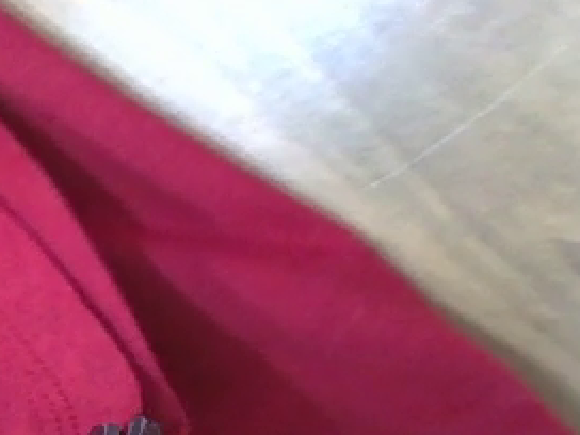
What is the distance between the camera and point (186, 239)?
A: 13.4 cm
B: 20.3 cm
-> B
Give the 3D distance separating point (297, 143) and point (192, 254).
A: 1.7 cm
B: 3.5 cm
-> B
What depth does the camera see point (62, 314) at?
A: 20.0 cm
B: 9.1 cm
C: 4.1 cm
-> A
how far away is point (297, 143) from the camera in this shot
A: 19.8 cm
B: 13.6 cm
C: 28.8 cm
D: 9.4 cm
-> A
Range to point (192, 254)?
A: 20.1 cm
B: 45.5 cm
C: 68.3 cm
D: 30.3 cm
-> A
